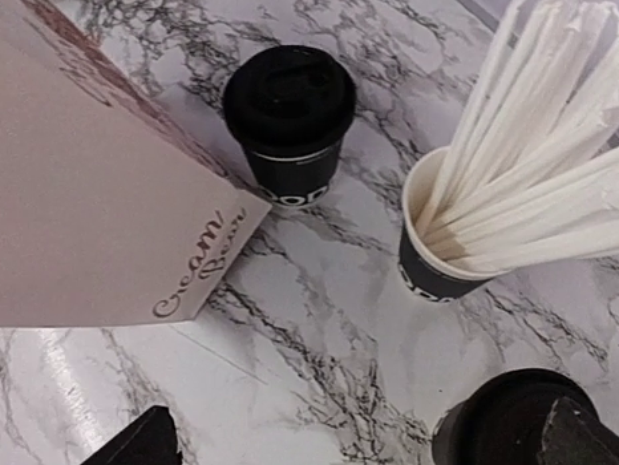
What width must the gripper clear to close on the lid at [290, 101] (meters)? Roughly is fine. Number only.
0.09
